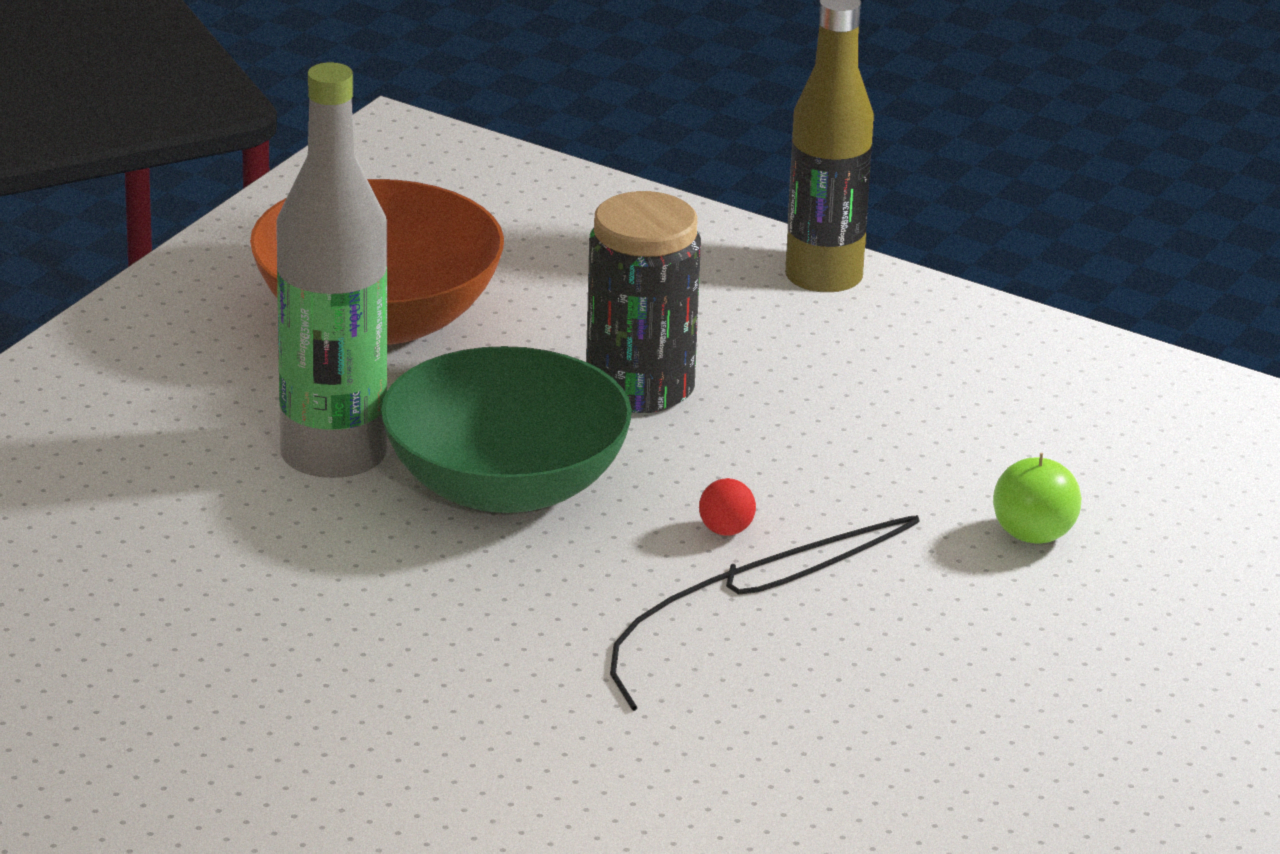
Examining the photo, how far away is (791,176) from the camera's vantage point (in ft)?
10.85

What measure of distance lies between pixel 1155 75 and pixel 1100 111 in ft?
0.44

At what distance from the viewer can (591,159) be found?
215.65 inches

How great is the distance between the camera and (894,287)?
10.960 ft

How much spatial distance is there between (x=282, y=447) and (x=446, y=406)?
0.12 m

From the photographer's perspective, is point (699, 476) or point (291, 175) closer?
point (699, 476)

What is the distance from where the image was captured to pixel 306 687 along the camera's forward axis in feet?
9.41

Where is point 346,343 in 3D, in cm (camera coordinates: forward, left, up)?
(303.1, 20.4, 5.8)

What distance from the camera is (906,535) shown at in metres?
3.04

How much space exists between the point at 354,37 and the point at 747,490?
2.81m

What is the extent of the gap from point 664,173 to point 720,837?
276.9 cm

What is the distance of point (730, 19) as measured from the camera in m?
5.82

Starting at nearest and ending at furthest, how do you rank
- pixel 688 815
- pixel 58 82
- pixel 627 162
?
pixel 688 815 → pixel 58 82 → pixel 627 162

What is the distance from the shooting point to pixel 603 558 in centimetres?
300.9

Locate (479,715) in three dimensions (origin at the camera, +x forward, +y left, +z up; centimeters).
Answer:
(284.7, 10.5, -18.8)

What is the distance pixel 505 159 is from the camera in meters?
3.50

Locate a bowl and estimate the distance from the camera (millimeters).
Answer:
[506,426], 3130 millimeters

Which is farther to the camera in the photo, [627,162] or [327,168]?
[627,162]

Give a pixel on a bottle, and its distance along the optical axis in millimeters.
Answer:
(830, 161), 3271 millimeters
